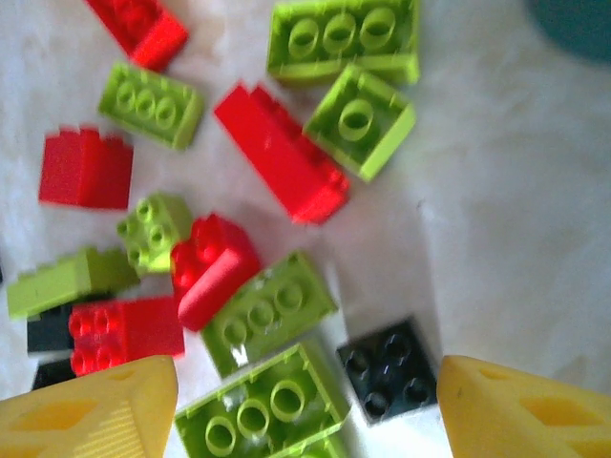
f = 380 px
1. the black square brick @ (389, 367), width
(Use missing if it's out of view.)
Approximately 3.0 cm
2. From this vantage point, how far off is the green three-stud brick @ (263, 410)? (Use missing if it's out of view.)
Approximately 14.0 cm
